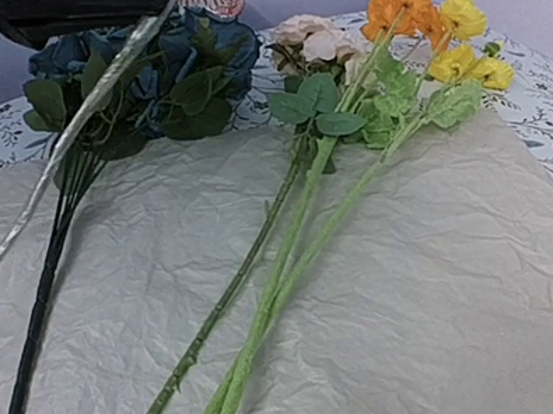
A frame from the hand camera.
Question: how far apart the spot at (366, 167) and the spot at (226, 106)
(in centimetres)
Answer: approximately 12.9 centimetres

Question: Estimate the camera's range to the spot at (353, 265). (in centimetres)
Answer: approximately 29.7 centimetres

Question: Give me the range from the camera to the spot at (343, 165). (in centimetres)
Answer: approximately 37.7 centimetres

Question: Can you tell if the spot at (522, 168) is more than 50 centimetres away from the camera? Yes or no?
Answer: no

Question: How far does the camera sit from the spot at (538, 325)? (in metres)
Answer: approximately 0.249 metres

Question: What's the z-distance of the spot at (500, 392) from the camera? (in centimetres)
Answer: approximately 22.1 centimetres

